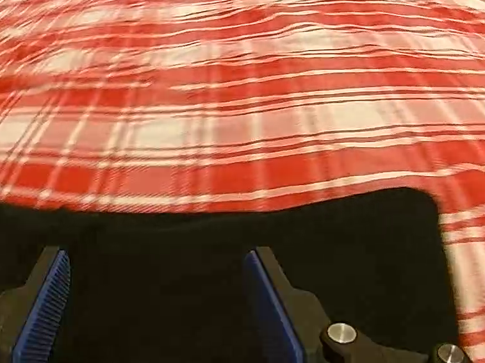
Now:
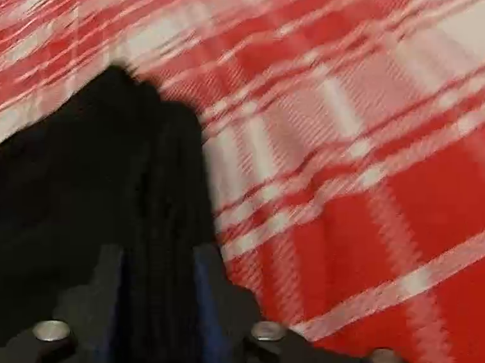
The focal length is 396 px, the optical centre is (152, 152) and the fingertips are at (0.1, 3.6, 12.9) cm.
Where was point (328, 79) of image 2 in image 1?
out of view
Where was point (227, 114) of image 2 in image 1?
[456, 230]
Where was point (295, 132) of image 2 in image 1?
out of view
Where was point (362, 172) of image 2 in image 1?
out of view
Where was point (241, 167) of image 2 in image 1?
[475, 283]
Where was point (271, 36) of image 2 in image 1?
[483, 170]
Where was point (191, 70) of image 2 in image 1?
[413, 172]
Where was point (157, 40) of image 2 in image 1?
[364, 121]
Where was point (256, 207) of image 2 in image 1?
out of view
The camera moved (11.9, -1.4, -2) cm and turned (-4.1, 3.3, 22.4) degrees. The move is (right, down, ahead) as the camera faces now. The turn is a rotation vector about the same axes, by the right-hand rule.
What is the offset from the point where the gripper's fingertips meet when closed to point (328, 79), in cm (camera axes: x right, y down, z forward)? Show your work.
Match in image 1: out of view, so can't triangulate
Depth ≈ 16.2 cm
Right of the camera ≈ 7.8 cm
Down from the camera ≈ -3.2 cm
Offset = (right, down, depth) − fingertips = (7.8, -3.2, 16.2) − (0.1, 3.6, 12.9) = (7.7, -6.8, 3.3) cm
If I closed now, would that point be between the fingertips? no
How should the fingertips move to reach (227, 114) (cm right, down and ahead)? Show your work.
Match in image 1: (456, 230)
Lens distortion: too large to triangulate
Depth ≈ 19.1 cm
Right of the camera = (x − centre x) × depth / focal length = (227 − 152) × 19.1 / 396 = 3.6 cm
Down from the camera = (y − centre y) × depth / focal length = (114 − 152) × 19.1 / 396 = -1.8 cm
Offset = (right, down, depth) − fingertips = (3.6, -1.8, 19.1) − (0.1, 3.6, 12.9) = (3.5, -5.4, 6.2) cm
If I closed now, would that point be between the fingertips? no
